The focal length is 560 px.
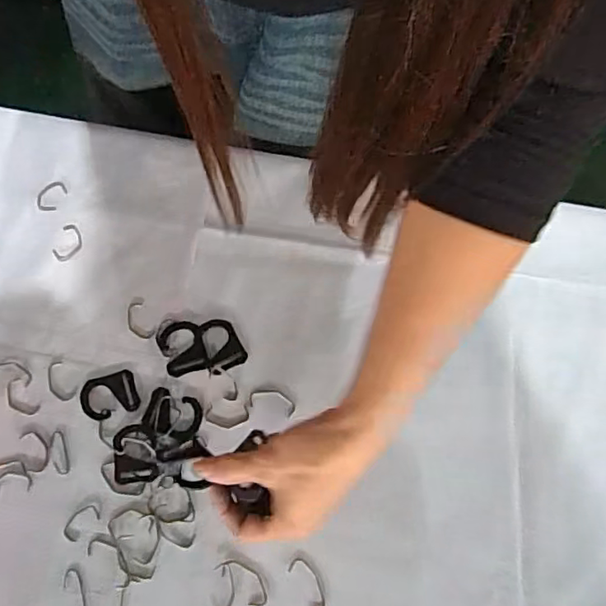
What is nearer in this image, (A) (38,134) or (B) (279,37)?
(B) (279,37)

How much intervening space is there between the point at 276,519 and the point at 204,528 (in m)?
0.092

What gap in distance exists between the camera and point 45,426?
0.411m

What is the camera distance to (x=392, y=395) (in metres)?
0.314

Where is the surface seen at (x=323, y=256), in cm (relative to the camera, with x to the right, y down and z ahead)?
(1.6, -4.0, 49.8)

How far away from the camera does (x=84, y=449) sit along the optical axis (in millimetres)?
408

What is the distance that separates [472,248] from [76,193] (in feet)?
1.165

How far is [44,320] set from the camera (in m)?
0.441

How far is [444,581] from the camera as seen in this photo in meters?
0.405

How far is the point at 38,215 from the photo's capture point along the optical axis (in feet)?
1.568

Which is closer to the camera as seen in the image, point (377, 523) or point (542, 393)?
point (377, 523)

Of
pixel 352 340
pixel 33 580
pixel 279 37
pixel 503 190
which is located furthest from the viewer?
pixel 352 340

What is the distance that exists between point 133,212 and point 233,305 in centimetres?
12.5

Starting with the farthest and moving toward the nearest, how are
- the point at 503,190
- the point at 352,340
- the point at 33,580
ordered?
the point at 352,340 → the point at 33,580 → the point at 503,190

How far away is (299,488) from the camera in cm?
32.6

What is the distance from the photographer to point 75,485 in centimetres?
39.8

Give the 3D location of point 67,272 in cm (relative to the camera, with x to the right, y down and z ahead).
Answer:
(-20.2, -2.6, 46.1)

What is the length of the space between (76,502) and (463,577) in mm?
289

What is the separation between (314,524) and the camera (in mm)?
330

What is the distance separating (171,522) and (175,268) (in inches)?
8.15

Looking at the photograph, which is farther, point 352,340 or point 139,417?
point 352,340

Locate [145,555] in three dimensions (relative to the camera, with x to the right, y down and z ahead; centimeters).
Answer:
(-11.5, 18.3, 38.6)

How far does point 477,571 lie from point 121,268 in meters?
0.365
